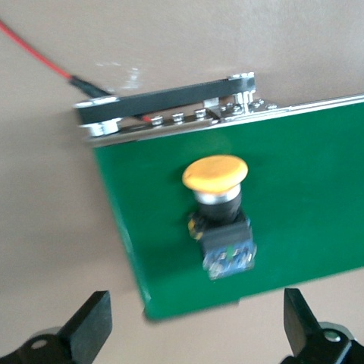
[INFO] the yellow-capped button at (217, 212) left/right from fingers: 1.0cm right
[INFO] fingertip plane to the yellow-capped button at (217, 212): 3.4cm
